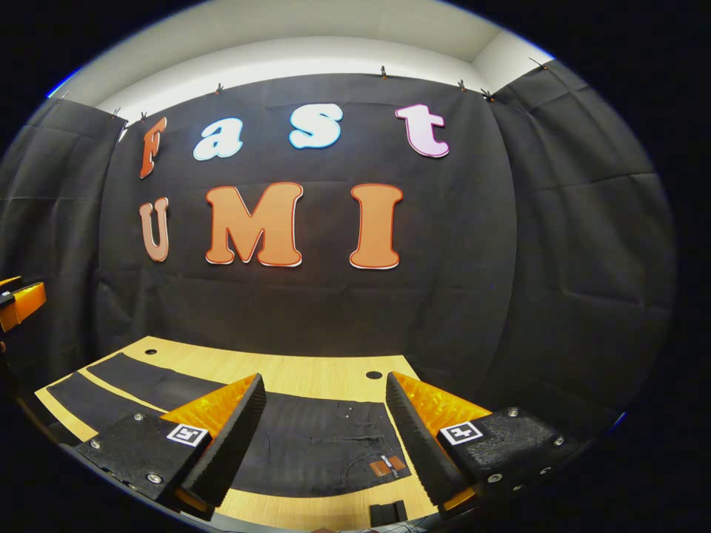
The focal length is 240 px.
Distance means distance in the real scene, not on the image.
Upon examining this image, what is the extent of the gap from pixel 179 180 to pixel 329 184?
22.75 inches

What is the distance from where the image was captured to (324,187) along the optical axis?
2.379ft

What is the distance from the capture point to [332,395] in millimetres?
575

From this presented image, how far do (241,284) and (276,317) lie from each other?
7.01 inches

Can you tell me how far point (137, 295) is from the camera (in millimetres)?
656

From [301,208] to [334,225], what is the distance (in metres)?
0.122

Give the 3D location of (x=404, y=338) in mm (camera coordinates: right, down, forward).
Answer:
(188, 297, 825)

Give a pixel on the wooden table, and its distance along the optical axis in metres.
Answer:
(261, 363), 0.721 metres

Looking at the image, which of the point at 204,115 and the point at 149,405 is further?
the point at 204,115

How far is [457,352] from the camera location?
2.810 feet

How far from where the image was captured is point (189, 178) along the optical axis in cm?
66.5

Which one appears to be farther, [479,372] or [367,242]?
[479,372]

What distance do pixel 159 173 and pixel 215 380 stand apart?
91.9 centimetres

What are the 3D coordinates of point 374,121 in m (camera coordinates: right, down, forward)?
(0.090, -0.591, 0.706)

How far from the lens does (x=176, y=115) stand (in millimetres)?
614

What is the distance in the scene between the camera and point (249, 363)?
70.7cm

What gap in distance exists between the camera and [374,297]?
0.789 meters
